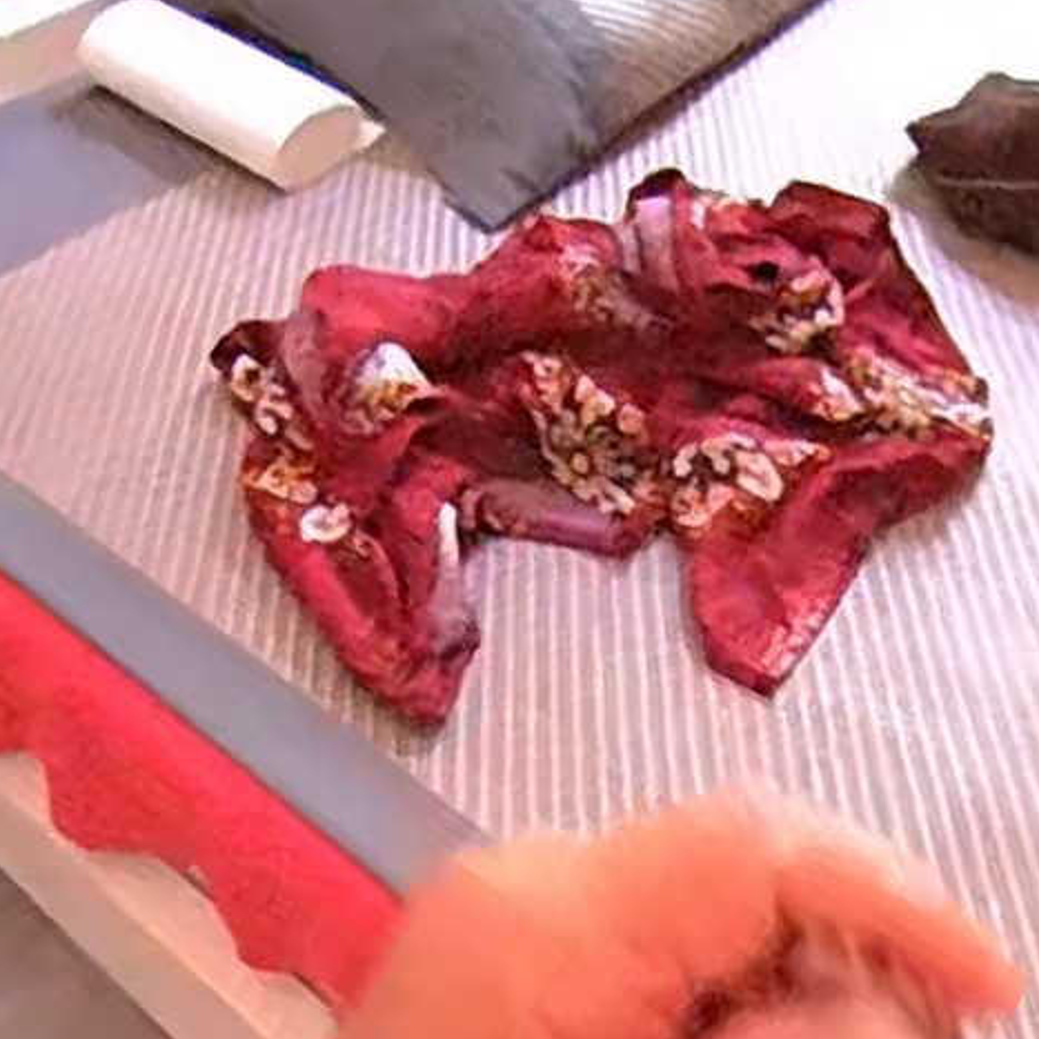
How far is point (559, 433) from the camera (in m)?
0.687
